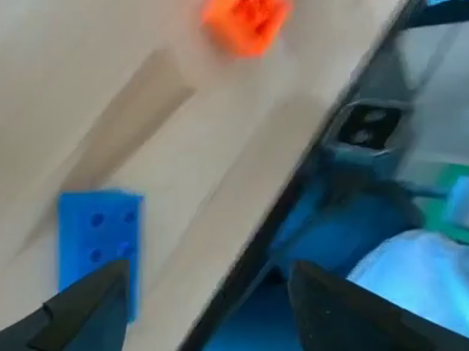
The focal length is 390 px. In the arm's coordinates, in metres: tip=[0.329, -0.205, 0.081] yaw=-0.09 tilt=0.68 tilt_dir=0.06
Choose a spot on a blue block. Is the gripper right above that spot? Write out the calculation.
Blue block: at (98, 242)
Spot straight below the gripper: (102, 224)
Offset right in the picture ≈ -0.001 m
Offset up in the picture ≈ -0.008 m
Picture right, in the arm's axes = (cos(yaw), sin(yaw)) = (cos(-0.09), sin(-0.09)) = (0.996, -0.090)
Picture up, in the arm's axes = (-sin(yaw), cos(yaw)) = (0.090, 0.996)
Move = offset right × picture right + offset up × picture up = -0.001 × (0.996, -0.090) + (-0.008) × (0.090, 0.996) = (-0.002, -0.008) m
Target = tip + move = (0.329, -0.205) + (-0.002, -0.008) = (0.327, -0.213) m
Distance to move = √((-0.002)² + (-0.008)²) = 0.008 m
Lined up (within 0.02 m)? 0.008 < 0.02, so yes
